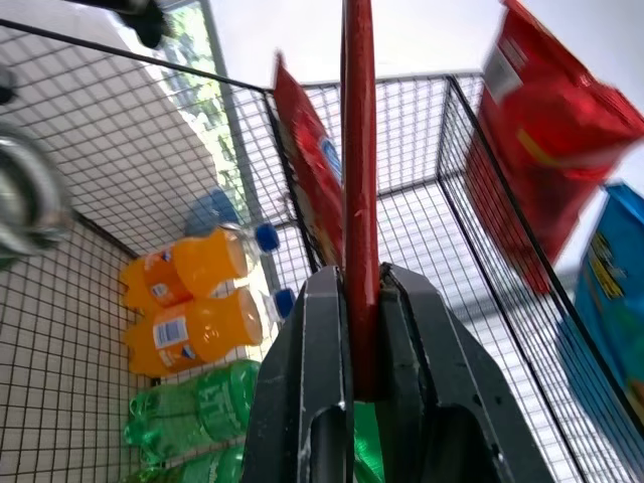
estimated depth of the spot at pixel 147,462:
32.4 cm
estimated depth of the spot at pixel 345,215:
8.1 cm
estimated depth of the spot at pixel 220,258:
37.3 cm
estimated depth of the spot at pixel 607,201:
24.0 cm
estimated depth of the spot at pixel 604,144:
24.3 cm
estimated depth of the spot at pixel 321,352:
6.5 cm
